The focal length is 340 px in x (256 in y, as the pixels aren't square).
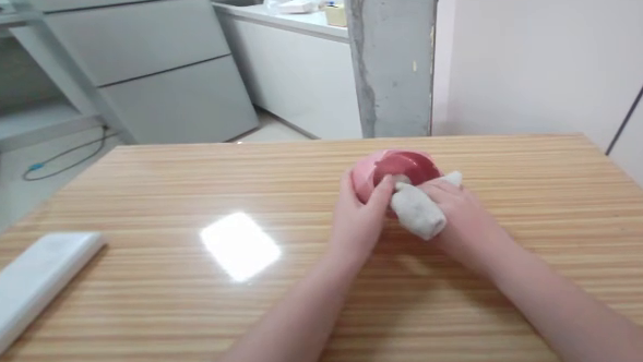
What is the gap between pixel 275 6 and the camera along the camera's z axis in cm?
111.7

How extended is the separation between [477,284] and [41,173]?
2.386 metres

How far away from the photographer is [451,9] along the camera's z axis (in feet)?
1.760

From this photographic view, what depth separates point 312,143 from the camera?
2.007 ft

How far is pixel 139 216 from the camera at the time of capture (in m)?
0.604

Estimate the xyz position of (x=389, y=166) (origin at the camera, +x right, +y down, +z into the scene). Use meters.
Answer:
(0.089, -0.024, 0.434)

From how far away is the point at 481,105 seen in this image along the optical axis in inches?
28.57

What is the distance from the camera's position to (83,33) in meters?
1.223

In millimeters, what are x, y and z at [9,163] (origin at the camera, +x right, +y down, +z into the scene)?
(-1650, -167, 2214)

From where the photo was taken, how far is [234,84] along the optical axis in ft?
5.421

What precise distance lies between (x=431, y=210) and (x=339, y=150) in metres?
0.302

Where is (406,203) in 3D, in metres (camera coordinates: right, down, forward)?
(0.088, 0.031, 0.355)

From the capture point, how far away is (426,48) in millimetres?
596

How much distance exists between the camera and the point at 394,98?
2.679 ft
